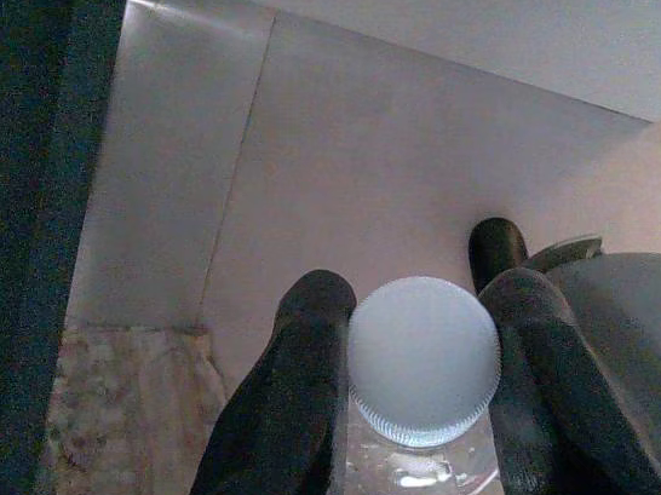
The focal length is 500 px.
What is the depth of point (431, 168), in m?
0.603
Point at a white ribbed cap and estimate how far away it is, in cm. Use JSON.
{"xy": [424, 362], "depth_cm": 8.3}
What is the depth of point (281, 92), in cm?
60.9
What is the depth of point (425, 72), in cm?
58.6
